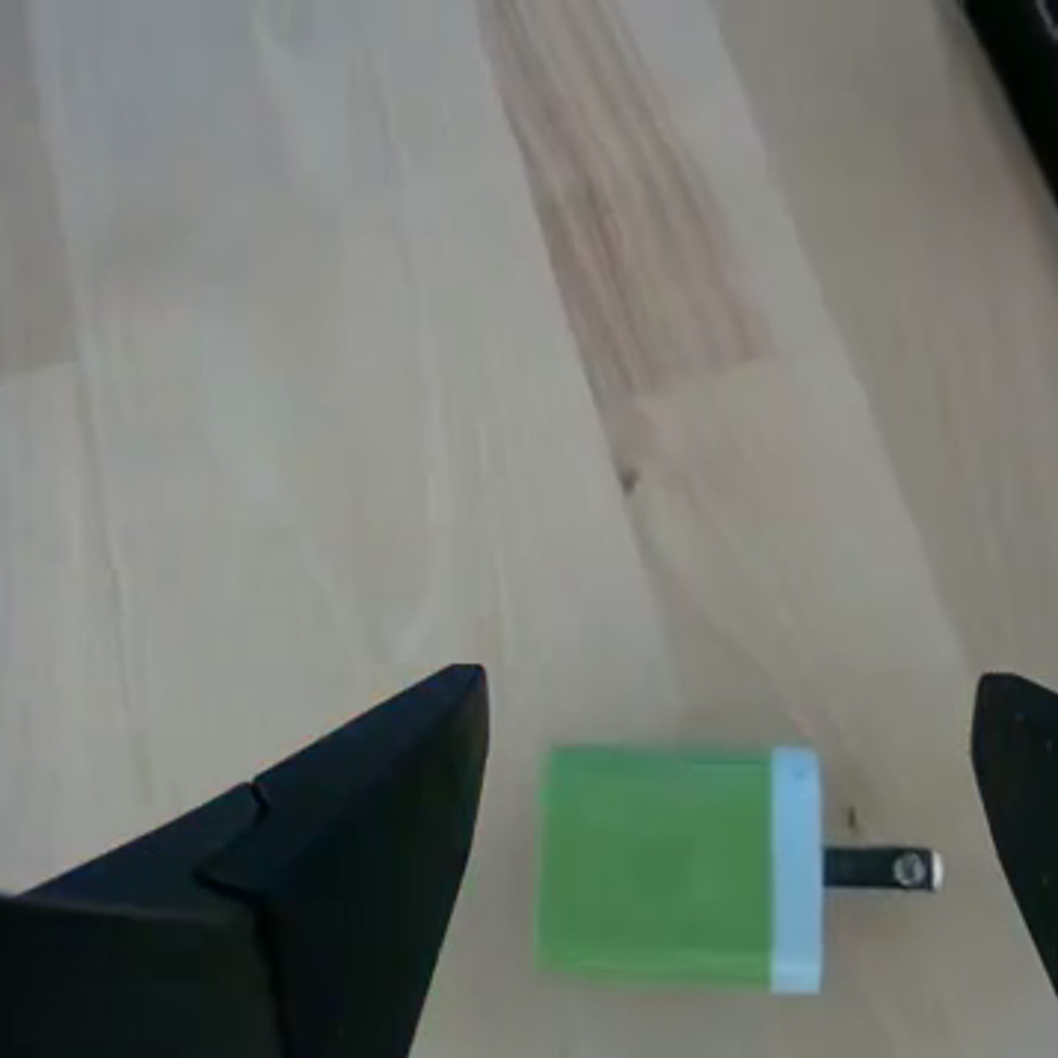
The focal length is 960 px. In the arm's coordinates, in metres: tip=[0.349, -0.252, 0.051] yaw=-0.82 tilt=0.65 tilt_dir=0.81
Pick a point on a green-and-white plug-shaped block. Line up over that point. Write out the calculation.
Green-and-white plug-shaped block: at (677, 863)
Where the gripper would land: (715, 745)
Offset right in the picture ≈ -0.006 m
Offset up in the picture ≈ -0.018 m
Picture right, in the arm's axes = (cos(yaw), sin(yaw)) = (cos(-0.82), sin(-0.82)) = (0.682, -0.731)
Picture up, in the arm's axes = (-sin(yaw), cos(yaw)) = (0.731, 0.682)
Move = offset right × picture right + offset up × picture up = -0.006 × (0.682, -0.731) + (-0.018) × (0.731, 0.682) = (-0.017, -0.008) m
Target = tip + move = (0.349, -0.252) + (-0.017, -0.008) = (0.332, -0.260) m
Length of the move = √((-0.017)² + (-0.008)²) = 0.019 m
Lined up before moving (within 0.02 m)? 0.019 < 0.02, so yes
